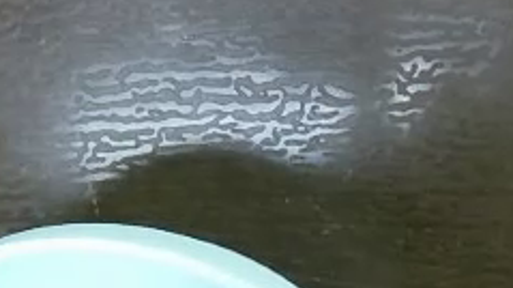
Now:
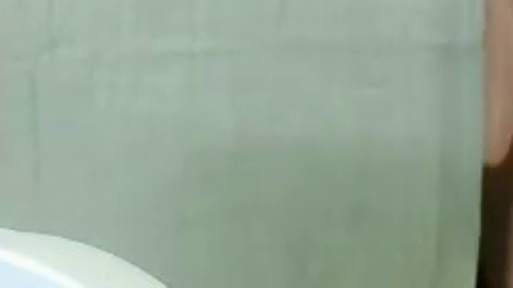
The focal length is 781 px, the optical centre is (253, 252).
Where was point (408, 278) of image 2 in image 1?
out of view
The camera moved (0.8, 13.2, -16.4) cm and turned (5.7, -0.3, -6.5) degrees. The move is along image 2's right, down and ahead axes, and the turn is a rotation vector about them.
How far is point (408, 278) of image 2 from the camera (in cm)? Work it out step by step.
In image 1: out of view, so can't triangulate
Estimated depth ≈ 34.1 cm
